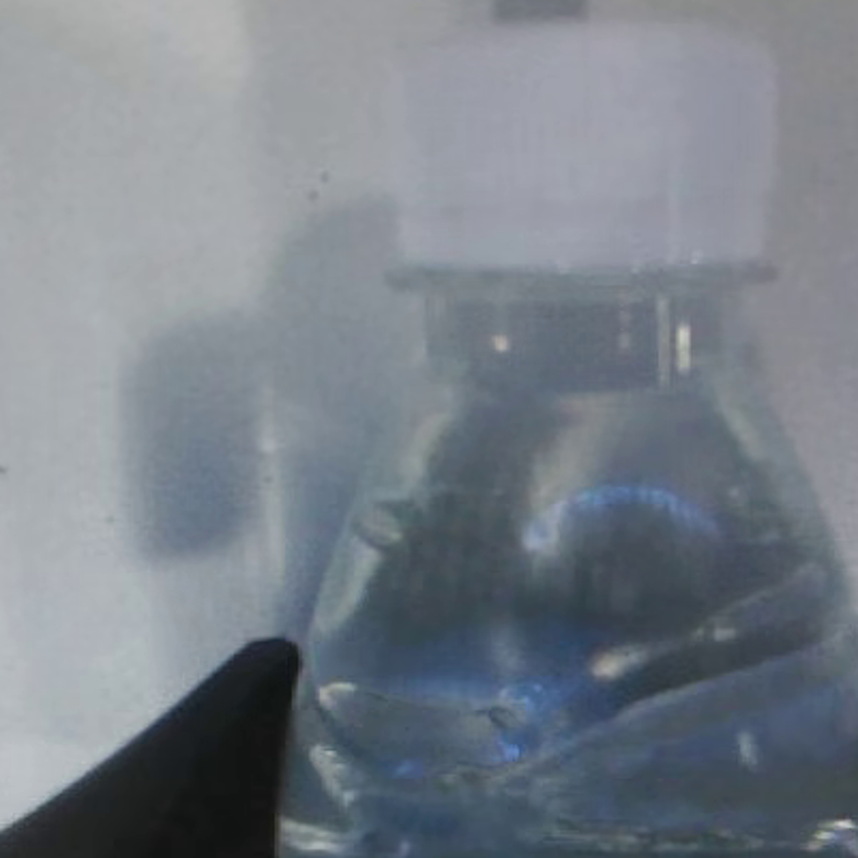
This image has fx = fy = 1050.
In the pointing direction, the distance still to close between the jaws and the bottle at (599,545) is 0.8 centimetres.
